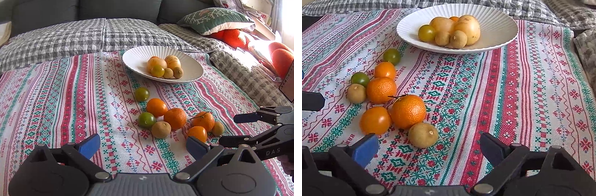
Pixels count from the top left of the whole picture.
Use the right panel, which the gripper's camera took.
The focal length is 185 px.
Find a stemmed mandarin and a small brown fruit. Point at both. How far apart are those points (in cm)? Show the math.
Stemmed mandarin: pixel (408, 111), depth ≈ 17.9 cm
Small brown fruit: pixel (423, 135), depth ≈ 16.8 cm
Offset across the image ≈ 2.6 cm
Depth offset = 17.9 − 16.8 = 1.1 cm
Distance = √(offset across the image² + depth offset²) = √(2.6² + 1.1²) = 2.8 cm
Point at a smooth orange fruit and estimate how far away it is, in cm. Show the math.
Location: (375, 120)
Opposite edges: (368, 109), (381, 134)
Size in pixels = √((381 − 368)² + (134 − 109)²) = 28 px
Real size ≈ 3.0 cm
Distance = focal length × real size ÷ size in pixels = 185 × 3.0 ÷ 28 = 19.8 cm
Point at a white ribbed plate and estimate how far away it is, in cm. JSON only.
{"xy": [504, 28], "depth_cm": 29.1}
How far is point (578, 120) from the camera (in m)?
0.166
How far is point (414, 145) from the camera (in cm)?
17.0
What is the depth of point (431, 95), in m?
0.233
